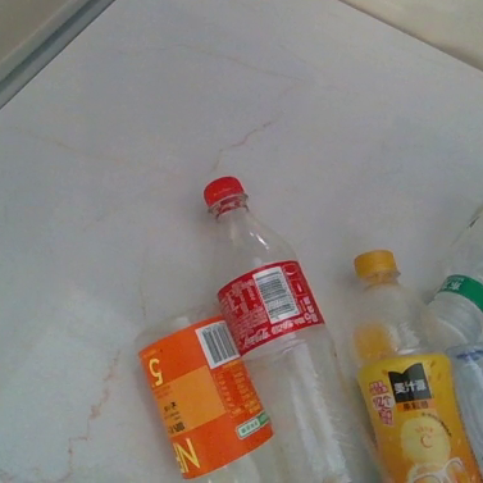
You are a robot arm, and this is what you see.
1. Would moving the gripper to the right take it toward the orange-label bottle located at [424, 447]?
yes
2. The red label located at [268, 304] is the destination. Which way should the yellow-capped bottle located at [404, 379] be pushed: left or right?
left
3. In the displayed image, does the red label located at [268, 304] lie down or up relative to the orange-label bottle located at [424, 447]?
up
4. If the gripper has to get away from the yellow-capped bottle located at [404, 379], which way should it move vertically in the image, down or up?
up
